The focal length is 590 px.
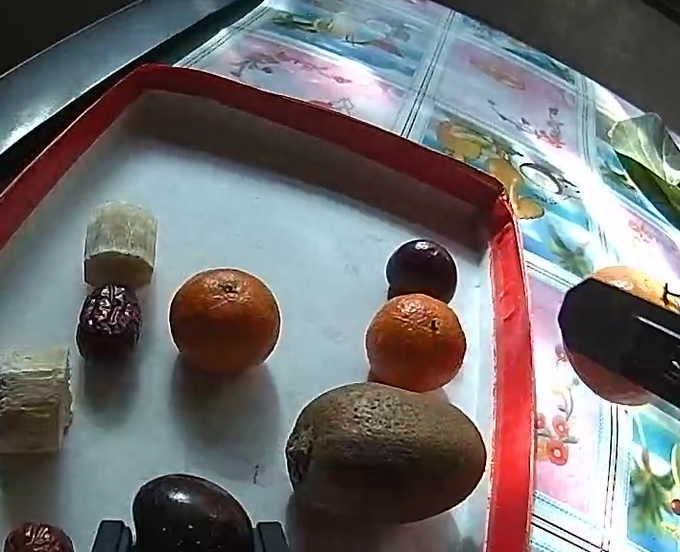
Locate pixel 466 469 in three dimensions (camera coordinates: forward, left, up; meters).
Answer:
(0.163, -0.038, -0.054)

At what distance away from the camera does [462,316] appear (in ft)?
0.85

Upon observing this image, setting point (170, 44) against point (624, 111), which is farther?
point (624, 111)

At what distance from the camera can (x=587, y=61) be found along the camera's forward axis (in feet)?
4.08

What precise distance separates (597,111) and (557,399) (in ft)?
1.22

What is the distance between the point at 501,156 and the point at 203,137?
0.21m

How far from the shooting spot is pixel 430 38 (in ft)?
1.65

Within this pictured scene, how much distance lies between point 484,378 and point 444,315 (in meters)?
0.04

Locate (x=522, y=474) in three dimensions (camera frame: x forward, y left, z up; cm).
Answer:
(17.8, -6.2, -6.0)

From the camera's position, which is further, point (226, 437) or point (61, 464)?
point (226, 437)

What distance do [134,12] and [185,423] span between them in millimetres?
345

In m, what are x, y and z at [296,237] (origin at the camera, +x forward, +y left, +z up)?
(0.259, 0.019, 0.017)

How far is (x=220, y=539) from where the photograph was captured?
102 millimetres

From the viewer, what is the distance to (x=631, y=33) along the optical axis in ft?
3.84

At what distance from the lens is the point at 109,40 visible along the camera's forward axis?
35.1 cm

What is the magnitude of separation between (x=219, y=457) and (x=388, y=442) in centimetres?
5.8

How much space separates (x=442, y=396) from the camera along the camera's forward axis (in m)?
0.22

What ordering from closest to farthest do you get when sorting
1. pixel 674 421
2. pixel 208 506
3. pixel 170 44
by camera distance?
pixel 208 506
pixel 674 421
pixel 170 44

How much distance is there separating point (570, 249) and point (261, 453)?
0.781 feet

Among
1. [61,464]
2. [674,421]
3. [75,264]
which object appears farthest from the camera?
[674,421]

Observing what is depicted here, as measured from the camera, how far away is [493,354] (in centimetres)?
23.9

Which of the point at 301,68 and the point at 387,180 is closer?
the point at 387,180

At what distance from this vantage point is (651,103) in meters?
1.26
